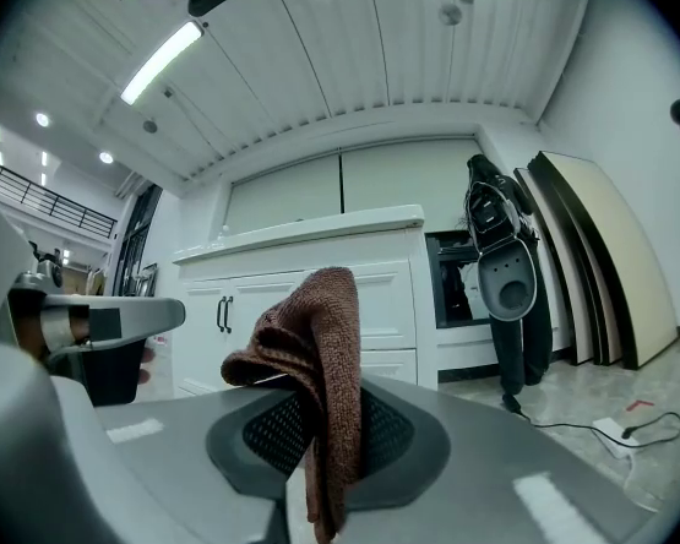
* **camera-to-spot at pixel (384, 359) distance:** 0.4 m
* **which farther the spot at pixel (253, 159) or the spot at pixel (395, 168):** the spot at pixel (253, 159)
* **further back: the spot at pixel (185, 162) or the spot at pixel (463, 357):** the spot at pixel (185, 162)
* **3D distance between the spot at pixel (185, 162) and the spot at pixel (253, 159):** 1.4 m
